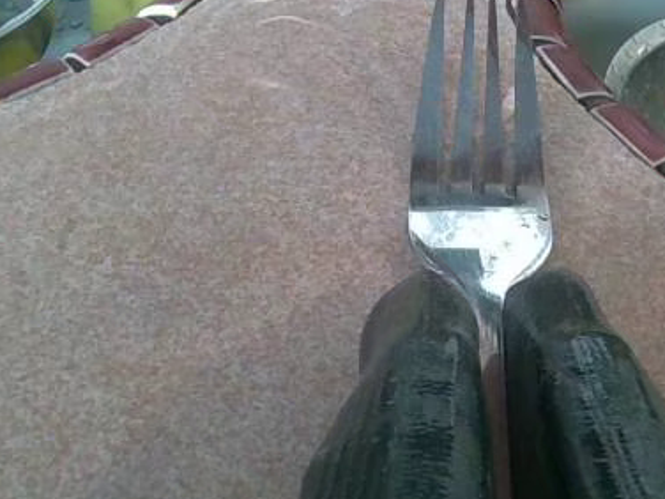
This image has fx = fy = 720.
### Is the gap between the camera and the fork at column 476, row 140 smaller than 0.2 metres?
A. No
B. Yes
B

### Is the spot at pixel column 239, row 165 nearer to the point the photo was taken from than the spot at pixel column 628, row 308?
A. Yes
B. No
B

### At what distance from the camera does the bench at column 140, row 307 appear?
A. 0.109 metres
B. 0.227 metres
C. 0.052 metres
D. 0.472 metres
A

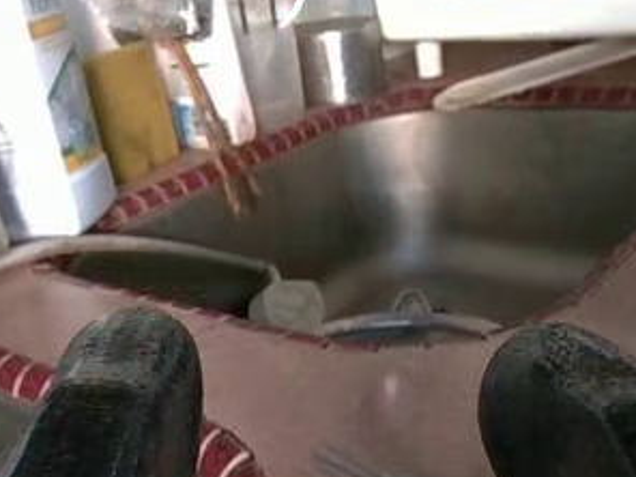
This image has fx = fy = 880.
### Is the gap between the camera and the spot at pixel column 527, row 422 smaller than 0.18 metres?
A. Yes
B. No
A

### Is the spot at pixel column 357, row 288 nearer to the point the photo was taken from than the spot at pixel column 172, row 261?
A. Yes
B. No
B

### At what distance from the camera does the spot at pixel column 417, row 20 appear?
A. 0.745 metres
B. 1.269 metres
A

